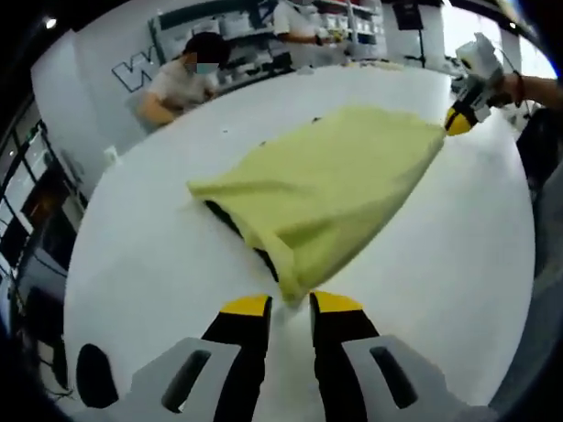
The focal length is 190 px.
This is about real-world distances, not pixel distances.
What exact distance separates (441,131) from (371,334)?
34.2 cm

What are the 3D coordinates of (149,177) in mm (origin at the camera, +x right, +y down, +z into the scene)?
(-293, -75, 359)

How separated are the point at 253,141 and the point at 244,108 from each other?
28.9cm

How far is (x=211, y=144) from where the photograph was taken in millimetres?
380

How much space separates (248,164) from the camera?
25.6 centimetres

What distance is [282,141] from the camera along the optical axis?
0.936 ft

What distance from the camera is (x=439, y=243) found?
132 mm

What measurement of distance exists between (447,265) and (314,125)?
0.923ft

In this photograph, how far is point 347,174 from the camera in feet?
0.656

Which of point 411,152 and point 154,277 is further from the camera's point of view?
point 411,152

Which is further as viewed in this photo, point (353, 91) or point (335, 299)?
point (353, 91)

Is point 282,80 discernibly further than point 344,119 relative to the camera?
Yes

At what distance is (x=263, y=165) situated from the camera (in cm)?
24.7

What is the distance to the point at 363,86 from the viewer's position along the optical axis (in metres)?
0.524

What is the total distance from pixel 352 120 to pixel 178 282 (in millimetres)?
344

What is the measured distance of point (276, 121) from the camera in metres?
0.391

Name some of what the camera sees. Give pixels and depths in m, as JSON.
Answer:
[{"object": "pale yellow garment", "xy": [329, 180], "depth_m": 0.198}, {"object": "white table", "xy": [141, 264], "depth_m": 0.190}]

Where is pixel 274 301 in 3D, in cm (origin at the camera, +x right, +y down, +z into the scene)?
(-0.5, 7.0, 13.9)
